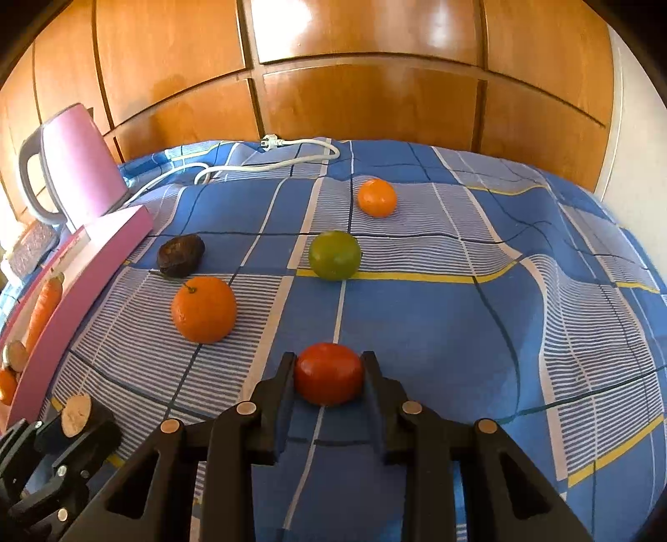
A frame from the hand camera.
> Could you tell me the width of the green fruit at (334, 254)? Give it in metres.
0.032
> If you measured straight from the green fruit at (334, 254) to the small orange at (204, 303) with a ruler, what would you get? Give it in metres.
0.079
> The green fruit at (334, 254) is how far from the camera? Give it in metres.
0.151
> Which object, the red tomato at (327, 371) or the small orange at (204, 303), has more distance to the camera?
small orange
